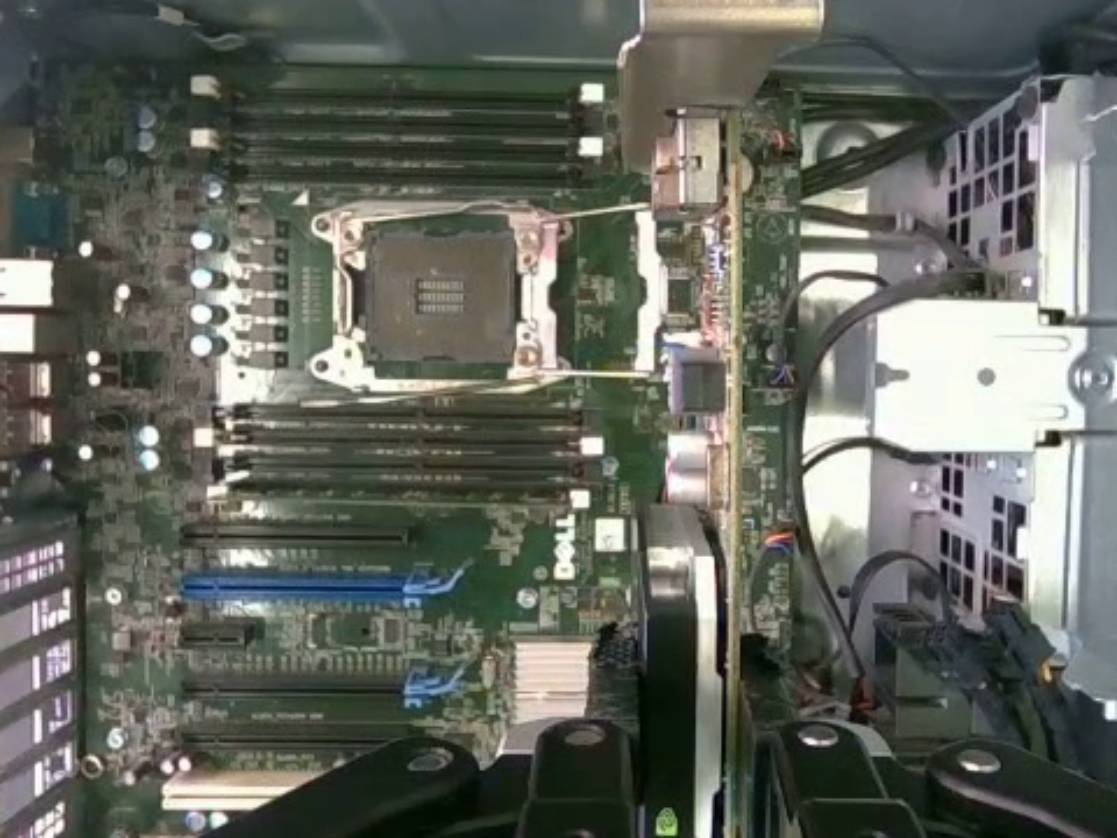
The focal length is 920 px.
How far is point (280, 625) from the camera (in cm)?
37.2
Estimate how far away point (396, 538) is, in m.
0.365
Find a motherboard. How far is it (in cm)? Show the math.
Pixel: (394, 366)
Edges: (59, 466), (783, 466)
Apparent span = 783 − 59 = 724 px
Physical span ≈ 29.2 cm
Distance = focal length × physical span / apparent span = 920 × 29.2 / 724 = 37.1 cm
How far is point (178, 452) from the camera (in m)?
0.368
